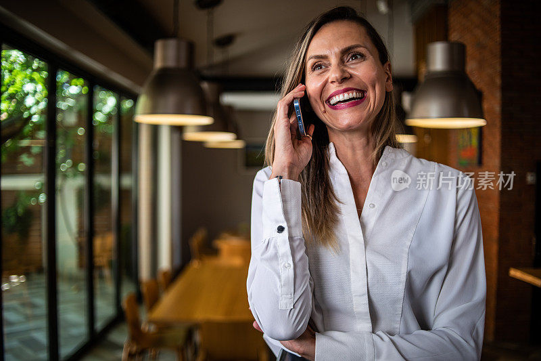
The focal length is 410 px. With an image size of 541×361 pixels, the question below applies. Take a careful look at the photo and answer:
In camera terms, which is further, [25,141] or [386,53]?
[25,141]

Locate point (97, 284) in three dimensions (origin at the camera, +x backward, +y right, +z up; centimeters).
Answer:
(-444, -187, -113)

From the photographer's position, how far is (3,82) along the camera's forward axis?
99.0 inches

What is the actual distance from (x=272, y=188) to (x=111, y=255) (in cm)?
441

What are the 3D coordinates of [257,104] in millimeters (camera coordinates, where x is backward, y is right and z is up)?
(-8469, -272, 1564)

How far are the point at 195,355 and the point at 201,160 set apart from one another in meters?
5.52

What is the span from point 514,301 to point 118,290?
187 inches

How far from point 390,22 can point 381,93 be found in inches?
42.5

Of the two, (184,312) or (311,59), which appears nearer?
(311,59)

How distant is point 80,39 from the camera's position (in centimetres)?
343

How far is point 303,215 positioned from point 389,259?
8.8 inches

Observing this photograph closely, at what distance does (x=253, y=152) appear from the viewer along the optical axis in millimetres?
8969

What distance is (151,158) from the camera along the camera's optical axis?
626 cm

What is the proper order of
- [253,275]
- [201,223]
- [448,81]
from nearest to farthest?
1. [253,275]
2. [448,81]
3. [201,223]

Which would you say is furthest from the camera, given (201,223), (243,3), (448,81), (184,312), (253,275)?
(201,223)

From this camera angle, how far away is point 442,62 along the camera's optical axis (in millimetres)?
1591

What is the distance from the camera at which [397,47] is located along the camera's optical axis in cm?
464

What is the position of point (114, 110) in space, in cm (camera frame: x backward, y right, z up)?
(-488, -185, 84)

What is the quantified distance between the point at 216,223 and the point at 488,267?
310 inches

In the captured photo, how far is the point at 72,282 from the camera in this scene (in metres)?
3.81

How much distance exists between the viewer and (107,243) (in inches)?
183

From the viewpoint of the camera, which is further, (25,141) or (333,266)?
(25,141)

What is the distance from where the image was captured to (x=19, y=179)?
2855 millimetres
